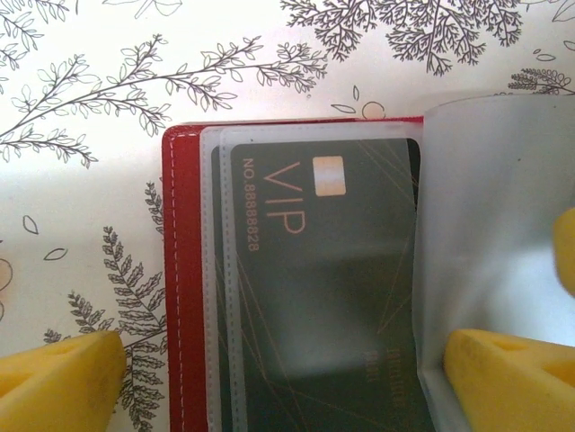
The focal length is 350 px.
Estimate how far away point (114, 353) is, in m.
0.088
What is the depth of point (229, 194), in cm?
9.5
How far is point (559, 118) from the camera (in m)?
0.083
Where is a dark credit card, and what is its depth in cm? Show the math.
Position in the image: (324, 211)
Edge pixels: (240, 292), (411, 283)
Span in pixels = sqrt((411 - 240)**2 + (292 - 283)**2) = 171 px
Actual span ~ 4.5 cm
Depth = focal length * actual span / span in pixels = 350 * 4.5 / 171 = 9.2 cm
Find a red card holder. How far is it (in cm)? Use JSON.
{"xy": [181, 141], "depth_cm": 9.8}
